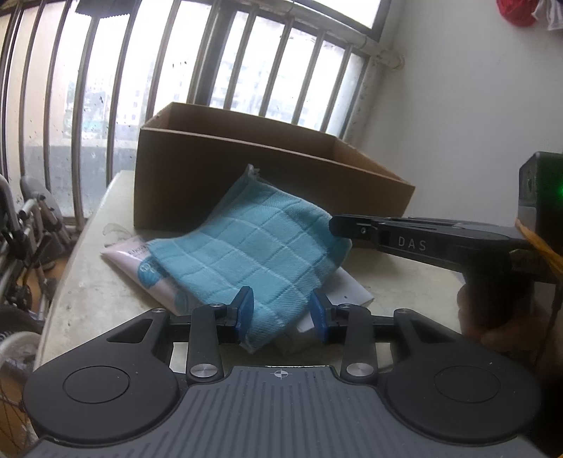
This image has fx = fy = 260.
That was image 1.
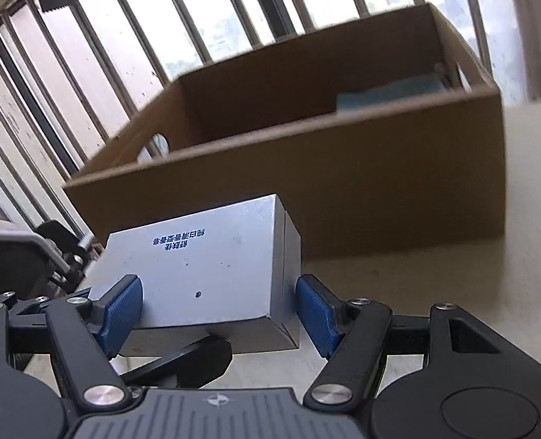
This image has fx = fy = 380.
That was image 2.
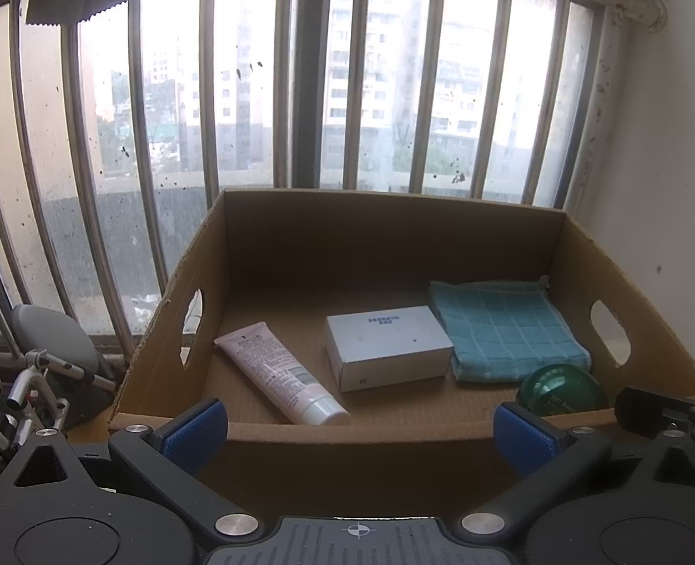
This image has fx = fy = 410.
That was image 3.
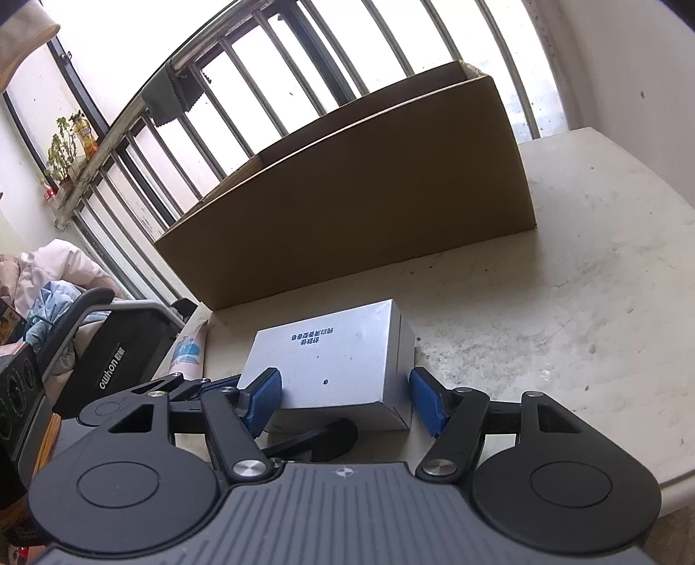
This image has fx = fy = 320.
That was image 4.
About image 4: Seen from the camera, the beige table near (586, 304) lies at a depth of one hundred forty-two millimetres.
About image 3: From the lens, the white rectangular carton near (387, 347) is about three hundred forty-six millimetres away.
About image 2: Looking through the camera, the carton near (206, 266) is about one hundred thirty millimetres away.
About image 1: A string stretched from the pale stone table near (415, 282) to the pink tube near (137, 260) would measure three hundred eighty-five millimetres.
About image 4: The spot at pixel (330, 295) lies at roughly two hundred seventy-eight millimetres from the camera.
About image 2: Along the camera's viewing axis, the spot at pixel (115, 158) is four hundred five millimetres out.
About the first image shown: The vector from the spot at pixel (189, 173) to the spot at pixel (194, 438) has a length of two hundred sixty-one millimetres.
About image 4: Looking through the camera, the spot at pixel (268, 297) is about three hundred thirty-seven millimetres away.
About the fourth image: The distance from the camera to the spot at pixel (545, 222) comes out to two hundred six millimetres.
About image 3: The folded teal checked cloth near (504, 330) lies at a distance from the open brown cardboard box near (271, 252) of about two hundred sixty-three millimetres.
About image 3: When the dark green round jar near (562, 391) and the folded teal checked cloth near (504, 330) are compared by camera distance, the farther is the folded teal checked cloth.
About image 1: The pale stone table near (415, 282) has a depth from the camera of three hundred eighty-four millimetres.
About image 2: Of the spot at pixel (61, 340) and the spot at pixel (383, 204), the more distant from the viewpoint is the spot at pixel (383, 204).
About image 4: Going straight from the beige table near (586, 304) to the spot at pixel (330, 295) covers one hundred ninety-nine millimetres.
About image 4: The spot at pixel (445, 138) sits one hundred eighty-two millimetres from the camera.
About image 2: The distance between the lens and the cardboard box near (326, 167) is two hundred fifty millimetres.
